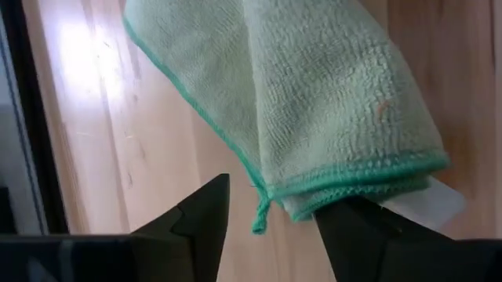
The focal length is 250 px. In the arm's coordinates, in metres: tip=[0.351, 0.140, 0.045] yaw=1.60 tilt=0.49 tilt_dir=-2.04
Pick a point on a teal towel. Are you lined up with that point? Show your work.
Teal towel: at (286, 69)
Where the gripper would land: (276, 187)
Error right in the picture ≈ 0.007 m
Error up in the picture ≈ 0.048 m
Picture right, in the arm's axes = (cos(yaw), sin(yaw)) = (cos(1.60), sin(1.60)) = (-0.029, 1.000)
Picture up, in the arm's axes = (-sin(yaw), cos(yaw)) = (-1.000, -0.029)
Move = error right × picture right + error up × picture up = 0.007 × (-0.029, 1.000) + 0.048 × (-1.000, -0.029) = (-0.048, 0.006) m
Target = tip + move = (0.351, 0.140) + (-0.048, 0.006) = (0.303, 0.146) m
Length of the move = √((-0.048)² + 0.006²) = 0.048 m
Lined up (within 0.02 m)? 0.048 ≥ 0.02, so no
